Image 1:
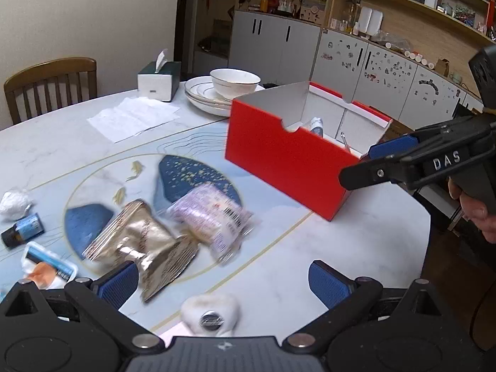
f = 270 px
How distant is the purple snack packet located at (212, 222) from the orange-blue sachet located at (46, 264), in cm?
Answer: 19.4 centimeters
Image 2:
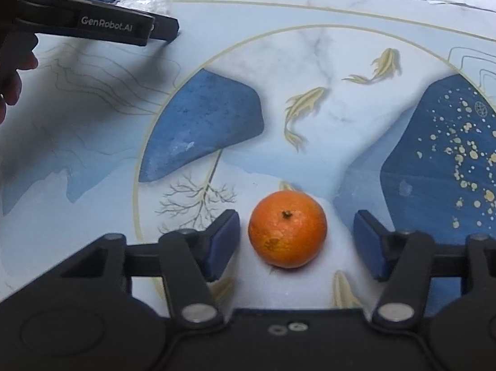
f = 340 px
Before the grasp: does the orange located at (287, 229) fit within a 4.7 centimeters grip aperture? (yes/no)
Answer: yes
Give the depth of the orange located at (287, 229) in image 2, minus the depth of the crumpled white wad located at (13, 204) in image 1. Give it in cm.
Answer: -14.7 centimeters
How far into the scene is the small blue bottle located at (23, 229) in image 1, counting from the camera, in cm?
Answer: 26.1 centimeters
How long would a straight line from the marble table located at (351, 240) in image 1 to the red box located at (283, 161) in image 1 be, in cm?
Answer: 15.1 centimeters
